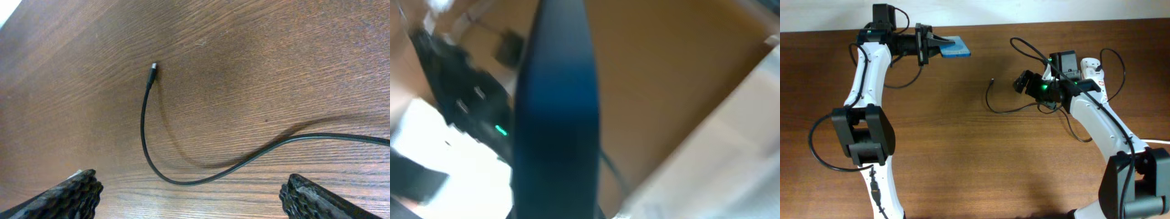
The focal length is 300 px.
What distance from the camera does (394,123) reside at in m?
0.804

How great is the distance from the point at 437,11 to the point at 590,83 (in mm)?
642

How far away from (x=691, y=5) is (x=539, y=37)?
3.041ft

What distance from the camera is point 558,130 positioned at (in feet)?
0.178

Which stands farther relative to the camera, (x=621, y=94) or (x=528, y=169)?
(x=621, y=94)

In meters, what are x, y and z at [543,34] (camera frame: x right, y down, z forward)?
(-0.010, -0.019, 0.071)

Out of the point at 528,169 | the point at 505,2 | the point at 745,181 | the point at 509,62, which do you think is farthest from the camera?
the point at 745,181

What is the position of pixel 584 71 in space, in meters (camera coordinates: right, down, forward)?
(0.000, -0.008, 0.063)

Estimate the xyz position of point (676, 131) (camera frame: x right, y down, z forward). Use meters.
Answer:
(0.301, 0.071, 1.010)

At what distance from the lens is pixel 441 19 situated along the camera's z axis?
24.82 inches

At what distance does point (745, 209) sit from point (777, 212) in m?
0.281

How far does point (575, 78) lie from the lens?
0.060 m

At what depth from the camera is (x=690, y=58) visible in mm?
932

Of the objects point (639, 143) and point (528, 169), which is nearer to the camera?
point (528, 169)

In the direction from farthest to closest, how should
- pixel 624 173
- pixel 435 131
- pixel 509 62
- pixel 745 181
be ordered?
pixel 745 181 → pixel 624 173 → pixel 435 131 → pixel 509 62

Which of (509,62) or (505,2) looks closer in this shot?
(509,62)

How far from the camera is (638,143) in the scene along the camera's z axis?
102.9 centimetres

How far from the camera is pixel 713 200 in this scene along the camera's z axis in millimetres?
2994

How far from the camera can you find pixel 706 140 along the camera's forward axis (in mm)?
2795

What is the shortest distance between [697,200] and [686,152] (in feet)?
1.745

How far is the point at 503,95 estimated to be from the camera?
312mm

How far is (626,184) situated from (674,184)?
207.4 centimetres

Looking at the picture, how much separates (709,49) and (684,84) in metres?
0.127
